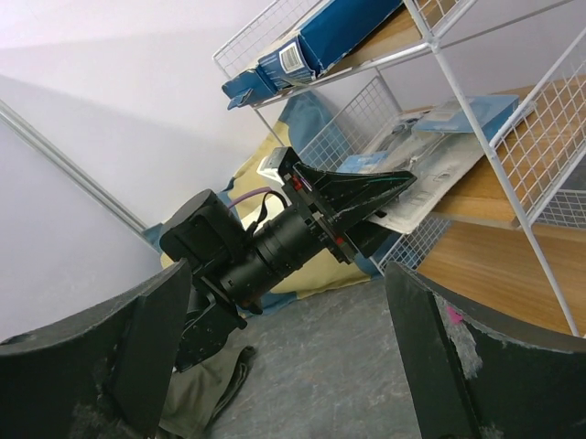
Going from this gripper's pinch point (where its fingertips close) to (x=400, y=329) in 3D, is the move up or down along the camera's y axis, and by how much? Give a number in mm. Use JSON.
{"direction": "down", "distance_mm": 19}

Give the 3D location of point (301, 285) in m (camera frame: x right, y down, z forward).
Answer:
(0.022, 0.137, 0.750)

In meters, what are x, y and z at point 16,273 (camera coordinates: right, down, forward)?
(-0.638, 0.125, 0.823)

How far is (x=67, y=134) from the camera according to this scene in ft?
3.091

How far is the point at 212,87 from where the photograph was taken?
2.579 feet

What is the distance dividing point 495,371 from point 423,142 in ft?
1.250

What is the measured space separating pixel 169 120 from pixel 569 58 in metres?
0.784

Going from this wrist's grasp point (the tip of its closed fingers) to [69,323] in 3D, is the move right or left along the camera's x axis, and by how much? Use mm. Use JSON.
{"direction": "left", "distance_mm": 51}

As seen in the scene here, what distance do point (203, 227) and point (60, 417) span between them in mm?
260

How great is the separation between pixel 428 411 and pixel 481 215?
8.95 inches

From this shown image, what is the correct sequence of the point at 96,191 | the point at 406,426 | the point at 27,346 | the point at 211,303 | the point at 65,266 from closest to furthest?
the point at 27,346
the point at 211,303
the point at 406,426
the point at 65,266
the point at 96,191

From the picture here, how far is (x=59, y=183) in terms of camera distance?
0.975 m

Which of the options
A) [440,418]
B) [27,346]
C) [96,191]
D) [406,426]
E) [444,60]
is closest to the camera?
[27,346]

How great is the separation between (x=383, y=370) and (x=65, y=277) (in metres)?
0.803

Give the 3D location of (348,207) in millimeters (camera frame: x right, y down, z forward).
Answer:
(53, -12, 331)

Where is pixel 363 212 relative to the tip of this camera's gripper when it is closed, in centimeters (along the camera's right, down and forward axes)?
(6.6, -2.8, 16.9)

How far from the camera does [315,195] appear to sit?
0.339 m

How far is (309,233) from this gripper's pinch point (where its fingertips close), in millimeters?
190

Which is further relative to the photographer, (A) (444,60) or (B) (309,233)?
(B) (309,233)

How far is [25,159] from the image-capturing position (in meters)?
0.925

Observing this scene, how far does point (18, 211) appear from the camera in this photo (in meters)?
0.872

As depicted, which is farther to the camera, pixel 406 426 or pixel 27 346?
pixel 406 426

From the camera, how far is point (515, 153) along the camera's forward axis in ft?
0.868

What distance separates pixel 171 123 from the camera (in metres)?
0.863

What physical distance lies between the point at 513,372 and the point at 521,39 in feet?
2.242

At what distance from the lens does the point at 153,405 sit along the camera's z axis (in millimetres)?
109

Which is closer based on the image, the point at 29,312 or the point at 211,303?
the point at 211,303
